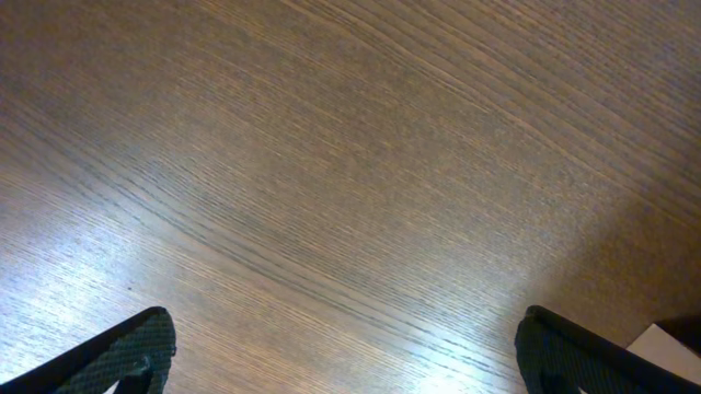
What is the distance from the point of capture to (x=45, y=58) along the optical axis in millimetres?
218

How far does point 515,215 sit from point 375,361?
145 millimetres

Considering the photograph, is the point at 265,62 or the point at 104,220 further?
the point at 104,220

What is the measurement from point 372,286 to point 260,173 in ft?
0.355

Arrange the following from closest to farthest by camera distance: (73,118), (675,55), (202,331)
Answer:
1. (675,55)
2. (73,118)
3. (202,331)

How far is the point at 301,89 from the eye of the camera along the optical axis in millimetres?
216

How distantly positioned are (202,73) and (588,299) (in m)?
0.294

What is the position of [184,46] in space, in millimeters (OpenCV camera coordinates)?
(-101, -91, 213)

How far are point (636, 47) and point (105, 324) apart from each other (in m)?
0.399

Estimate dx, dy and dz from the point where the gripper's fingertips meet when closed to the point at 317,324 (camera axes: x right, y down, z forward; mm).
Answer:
(-25, 58, 162)

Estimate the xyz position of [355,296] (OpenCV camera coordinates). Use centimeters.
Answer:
(0.2, 6.9, 25.0)

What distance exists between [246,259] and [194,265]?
3.9cm

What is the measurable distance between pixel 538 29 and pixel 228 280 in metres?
0.253

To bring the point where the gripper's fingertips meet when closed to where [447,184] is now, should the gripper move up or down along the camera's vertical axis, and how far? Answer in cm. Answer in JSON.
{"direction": "up", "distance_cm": 4.2}

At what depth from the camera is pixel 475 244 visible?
236 millimetres

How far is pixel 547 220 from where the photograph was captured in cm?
22.9

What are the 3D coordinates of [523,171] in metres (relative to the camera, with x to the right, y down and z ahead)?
(0.107, -0.017, 0.222)

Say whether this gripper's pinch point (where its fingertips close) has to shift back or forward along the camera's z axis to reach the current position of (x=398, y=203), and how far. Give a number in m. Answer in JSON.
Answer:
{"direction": "forward", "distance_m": 0.136}

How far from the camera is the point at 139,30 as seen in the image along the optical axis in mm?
212

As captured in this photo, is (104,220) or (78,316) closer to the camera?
(104,220)

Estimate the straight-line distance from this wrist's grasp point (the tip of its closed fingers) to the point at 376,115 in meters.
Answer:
0.150

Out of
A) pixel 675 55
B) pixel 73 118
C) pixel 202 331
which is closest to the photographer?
pixel 675 55

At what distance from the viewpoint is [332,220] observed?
236 mm

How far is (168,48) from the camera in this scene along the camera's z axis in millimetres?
214

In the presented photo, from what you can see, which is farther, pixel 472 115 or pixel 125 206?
pixel 125 206

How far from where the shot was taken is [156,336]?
3.43 inches

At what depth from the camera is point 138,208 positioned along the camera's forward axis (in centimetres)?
24.0
